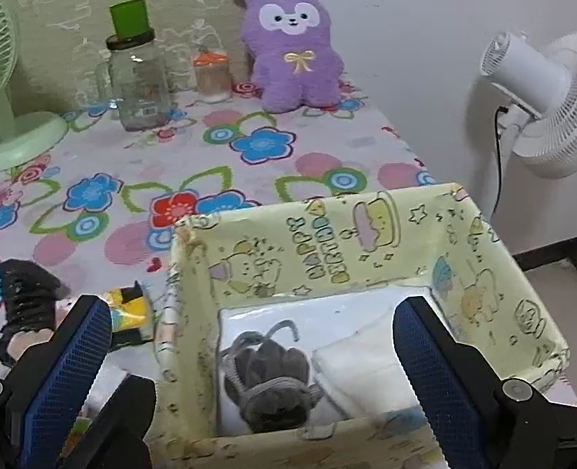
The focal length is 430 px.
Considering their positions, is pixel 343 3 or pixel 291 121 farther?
pixel 343 3

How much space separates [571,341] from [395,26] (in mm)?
1042

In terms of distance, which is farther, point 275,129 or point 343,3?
point 343,3

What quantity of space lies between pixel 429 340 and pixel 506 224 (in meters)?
1.190

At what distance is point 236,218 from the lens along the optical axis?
0.267 meters

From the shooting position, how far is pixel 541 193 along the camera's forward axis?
42.01 inches

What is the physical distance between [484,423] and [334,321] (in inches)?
9.49

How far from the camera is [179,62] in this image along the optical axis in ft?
2.194

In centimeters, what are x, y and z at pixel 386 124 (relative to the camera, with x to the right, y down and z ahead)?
(13.5, -14.7, 56.1)

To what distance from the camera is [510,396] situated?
7.5 centimetres

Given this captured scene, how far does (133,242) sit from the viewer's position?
1.316ft

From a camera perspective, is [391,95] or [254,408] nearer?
[254,408]

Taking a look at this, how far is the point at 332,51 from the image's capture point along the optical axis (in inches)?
23.40

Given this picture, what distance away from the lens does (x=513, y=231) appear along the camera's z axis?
1.150m

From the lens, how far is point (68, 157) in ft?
1.787

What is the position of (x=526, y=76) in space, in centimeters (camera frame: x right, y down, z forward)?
(40.7, -25.1, 60.3)

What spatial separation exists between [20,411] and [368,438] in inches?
5.43

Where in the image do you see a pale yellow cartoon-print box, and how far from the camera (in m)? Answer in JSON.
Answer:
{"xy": [324, 247], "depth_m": 0.290}
